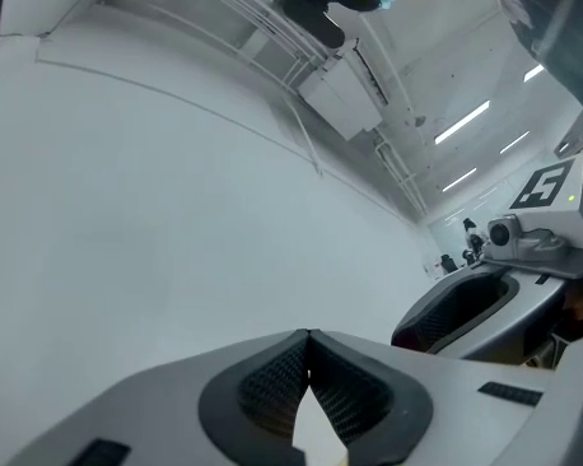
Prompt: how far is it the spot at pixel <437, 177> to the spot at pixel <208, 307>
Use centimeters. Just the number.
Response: 608

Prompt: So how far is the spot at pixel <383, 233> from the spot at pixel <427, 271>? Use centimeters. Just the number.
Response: 158

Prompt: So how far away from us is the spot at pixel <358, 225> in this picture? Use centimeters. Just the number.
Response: 132

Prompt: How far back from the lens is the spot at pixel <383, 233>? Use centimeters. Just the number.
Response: 171

